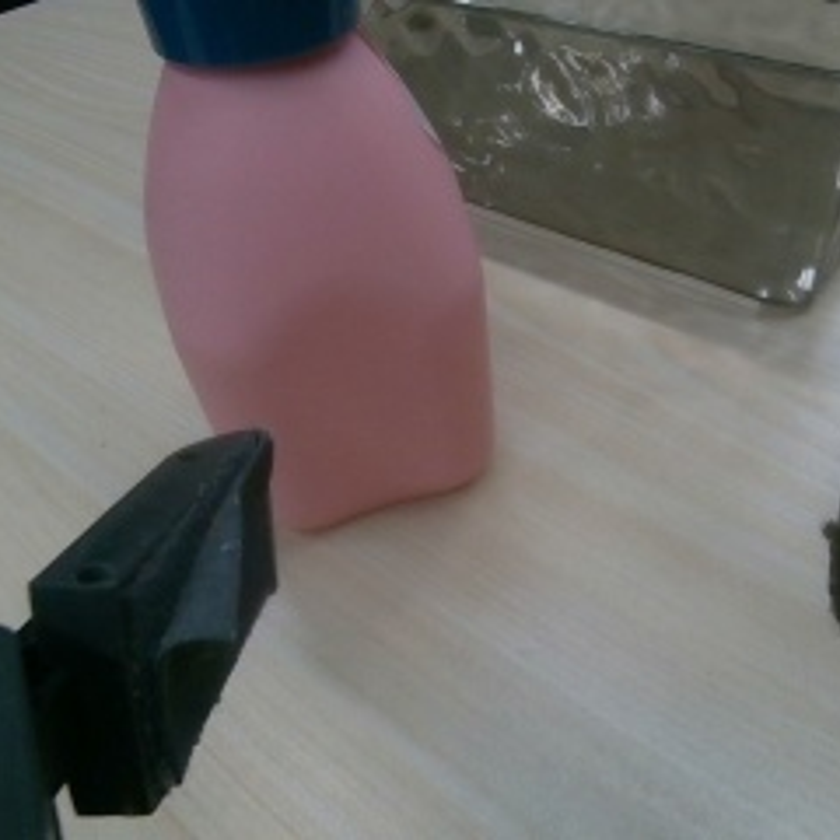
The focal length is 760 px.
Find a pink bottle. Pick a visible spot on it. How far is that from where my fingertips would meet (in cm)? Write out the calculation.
Where the fingertips would meet: pixel (542, 464), depth ≈ 11.2 cm
Pink bottle: pixel (309, 232), depth ≈ 14.0 cm
Ahead = object depth − fingertip depth = 14.0 − 11.2 = 2.8 cm
Right of the fingertips ≈ -4.1 cm
Down from the fingertips ≈ -4.1 cm
Distance = √(ahead² + right² + down²) = √(2.8² + (-4.1)² + (-4.1)²) = 6.4 cm
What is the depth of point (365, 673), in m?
0.17
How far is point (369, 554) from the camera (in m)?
0.20
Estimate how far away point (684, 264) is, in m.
0.26
